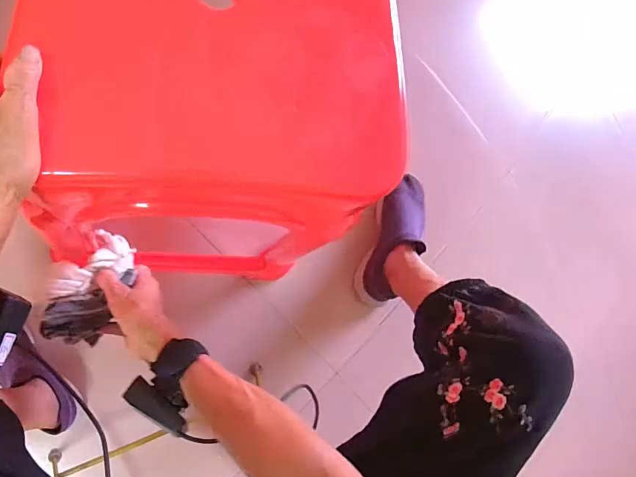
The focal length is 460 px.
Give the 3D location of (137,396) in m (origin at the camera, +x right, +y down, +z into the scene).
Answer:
(-0.172, 0.149, 0.393)

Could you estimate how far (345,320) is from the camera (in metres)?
0.78

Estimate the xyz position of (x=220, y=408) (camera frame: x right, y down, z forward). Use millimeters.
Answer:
(-80, 142, 358)

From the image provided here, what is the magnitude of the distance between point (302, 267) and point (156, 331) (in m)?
0.37

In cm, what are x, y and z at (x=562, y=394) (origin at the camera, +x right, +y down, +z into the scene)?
(24.1, 13.0, 37.5)

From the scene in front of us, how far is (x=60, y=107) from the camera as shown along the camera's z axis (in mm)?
246

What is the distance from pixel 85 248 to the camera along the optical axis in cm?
48.6

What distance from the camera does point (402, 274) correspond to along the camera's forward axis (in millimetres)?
691

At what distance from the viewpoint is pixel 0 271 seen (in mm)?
556

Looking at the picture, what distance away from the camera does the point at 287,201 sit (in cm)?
33.9

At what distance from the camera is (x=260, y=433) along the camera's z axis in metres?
0.33

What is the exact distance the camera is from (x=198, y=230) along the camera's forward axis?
0.71 metres

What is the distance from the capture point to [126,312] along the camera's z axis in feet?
1.39
